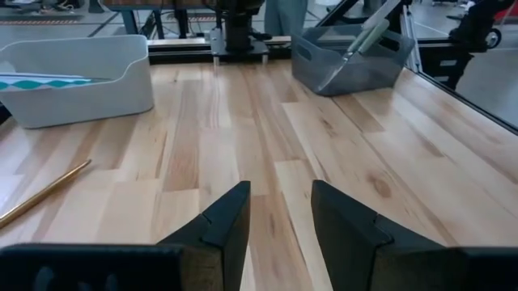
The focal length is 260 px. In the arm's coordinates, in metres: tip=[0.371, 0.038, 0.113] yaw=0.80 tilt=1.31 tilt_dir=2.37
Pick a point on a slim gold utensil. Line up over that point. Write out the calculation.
Slim gold utensil: at (33, 201)
Going straight down, the gripper lands: below the image
Offset right in the image ≈ -0.238 m
Offset up in the image ≈ 0.101 m
Image right, in the arm's axes = (cos(yaw), sin(yaw)) = (cos(0.80), sin(0.80)) = (0.697, 0.717)
Image up, in the arm's axes = (-sin(yaw), cos(yaw)) = (-0.717, 0.697)
Move = offset right × image right + offset up × image up = -0.238 × (0.697, 0.717) + 0.101 × (-0.717, 0.697) = (-0.238, -0.100) m
Goal = tip + move = (0.371, 0.038) + (-0.238, -0.100) = (0.133, -0.062) m
Length of the move = √((-0.238)² + (-0.100)²) = 0.258 m
Lined up already (within 0.02 m)? 0.258 ≥ 0.02, so no
